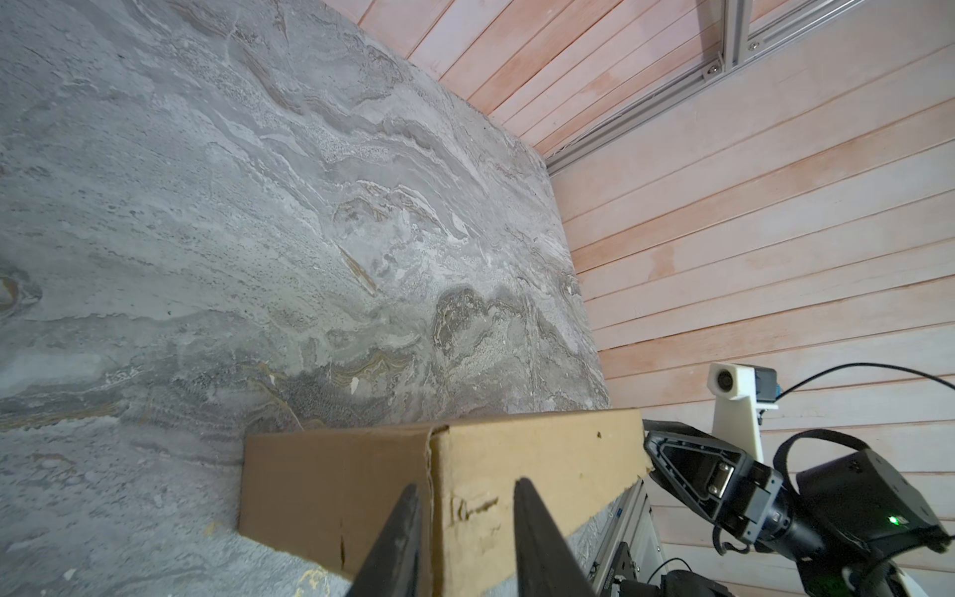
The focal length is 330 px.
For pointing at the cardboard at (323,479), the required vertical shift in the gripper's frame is down.
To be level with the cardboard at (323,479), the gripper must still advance 40 millimeters.
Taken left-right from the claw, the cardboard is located 62 millimeters to the left.
